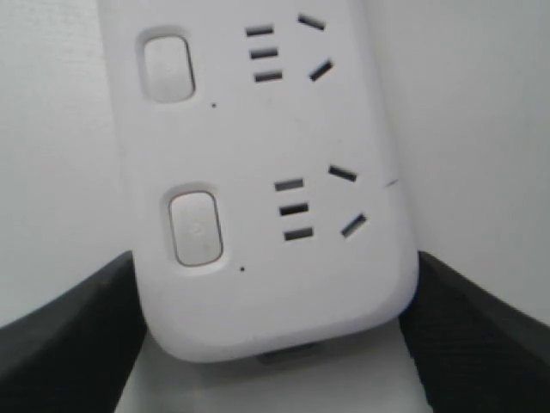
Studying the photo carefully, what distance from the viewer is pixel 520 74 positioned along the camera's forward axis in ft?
0.50

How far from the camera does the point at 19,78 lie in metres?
0.14

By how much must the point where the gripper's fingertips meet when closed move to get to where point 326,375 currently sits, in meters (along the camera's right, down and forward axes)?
(0.014, 0.025, 0.009)

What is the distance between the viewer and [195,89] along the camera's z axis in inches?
4.18

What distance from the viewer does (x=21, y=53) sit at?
14.0cm

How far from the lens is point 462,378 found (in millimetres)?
91

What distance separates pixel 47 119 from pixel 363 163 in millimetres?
101

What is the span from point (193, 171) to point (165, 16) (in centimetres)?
4.1

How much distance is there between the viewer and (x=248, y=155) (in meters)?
0.10

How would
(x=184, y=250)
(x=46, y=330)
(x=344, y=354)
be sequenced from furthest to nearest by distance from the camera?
1. (x=344, y=354)
2. (x=184, y=250)
3. (x=46, y=330)

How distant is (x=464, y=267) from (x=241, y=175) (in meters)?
0.08

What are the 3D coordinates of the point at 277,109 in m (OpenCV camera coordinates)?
(0.001, -0.020, 0.106)

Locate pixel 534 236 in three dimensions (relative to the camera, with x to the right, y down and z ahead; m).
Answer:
(0.087, 0.016, 0.143)

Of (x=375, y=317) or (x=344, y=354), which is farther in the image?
(x=344, y=354)

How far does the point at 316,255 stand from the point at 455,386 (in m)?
0.04

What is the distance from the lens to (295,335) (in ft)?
0.33

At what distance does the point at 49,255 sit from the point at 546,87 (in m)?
0.18

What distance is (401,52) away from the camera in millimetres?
151

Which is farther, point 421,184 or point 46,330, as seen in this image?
point 421,184

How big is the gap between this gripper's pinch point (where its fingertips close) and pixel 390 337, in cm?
4.0

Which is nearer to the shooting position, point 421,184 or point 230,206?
point 230,206

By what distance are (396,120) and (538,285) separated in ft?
0.23

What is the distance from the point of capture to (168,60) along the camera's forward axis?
0.353 ft

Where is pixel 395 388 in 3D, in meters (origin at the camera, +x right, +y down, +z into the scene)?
(0.037, 0.061, 0.130)

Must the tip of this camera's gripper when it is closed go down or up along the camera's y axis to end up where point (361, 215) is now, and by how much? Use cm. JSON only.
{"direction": "up", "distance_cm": 2.5}

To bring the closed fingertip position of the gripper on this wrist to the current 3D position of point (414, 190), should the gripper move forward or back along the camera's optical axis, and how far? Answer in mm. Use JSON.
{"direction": "forward", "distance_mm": 23}

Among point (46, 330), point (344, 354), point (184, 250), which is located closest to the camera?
point (46, 330)
